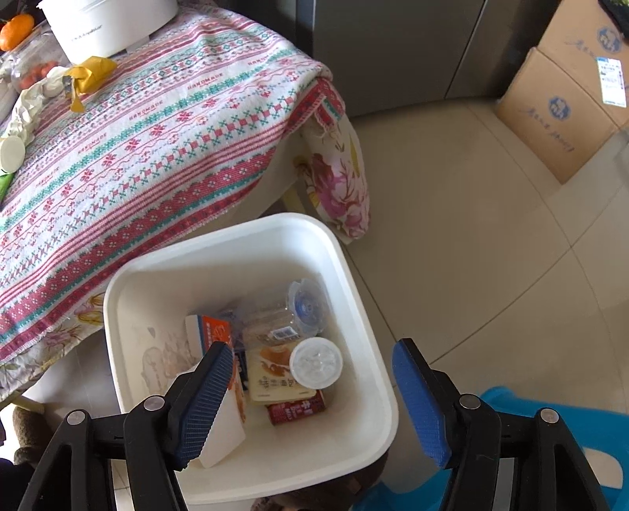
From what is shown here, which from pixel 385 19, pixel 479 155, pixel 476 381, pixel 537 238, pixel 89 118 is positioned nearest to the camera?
pixel 89 118

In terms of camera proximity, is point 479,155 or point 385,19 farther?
point 479,155

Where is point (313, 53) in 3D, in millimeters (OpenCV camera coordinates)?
(-3, -357, 403)

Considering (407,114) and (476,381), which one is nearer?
(476,381)

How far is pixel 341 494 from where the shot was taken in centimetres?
33.0

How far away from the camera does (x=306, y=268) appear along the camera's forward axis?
0.994 feet

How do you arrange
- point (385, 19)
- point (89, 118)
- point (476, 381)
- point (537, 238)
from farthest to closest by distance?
point (537, 238) → point (476, 381) → point (385, 19) → point (89, 118)

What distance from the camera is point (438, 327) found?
1.646ft

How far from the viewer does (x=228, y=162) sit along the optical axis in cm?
23.1

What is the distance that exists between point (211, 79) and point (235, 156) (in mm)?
121

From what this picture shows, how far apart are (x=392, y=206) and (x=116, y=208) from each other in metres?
0.505

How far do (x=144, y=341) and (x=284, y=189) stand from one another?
0.865 ft

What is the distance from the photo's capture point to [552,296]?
21.18 inches

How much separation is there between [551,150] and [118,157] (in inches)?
40.93

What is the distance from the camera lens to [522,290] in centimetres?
53.8

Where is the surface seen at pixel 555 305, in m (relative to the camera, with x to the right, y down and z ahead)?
(0.579, 0.098, 0.530)

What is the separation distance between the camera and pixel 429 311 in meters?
0.511

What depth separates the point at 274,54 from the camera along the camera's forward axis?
0.842 feet

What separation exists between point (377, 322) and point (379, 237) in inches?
6.46

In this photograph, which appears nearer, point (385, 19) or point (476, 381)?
point (385, 19)

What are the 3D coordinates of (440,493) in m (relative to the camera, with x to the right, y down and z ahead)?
(0.173, 0.316, 0.287)

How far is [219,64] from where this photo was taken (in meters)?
0.266

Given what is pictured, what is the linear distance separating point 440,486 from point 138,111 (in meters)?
0.608
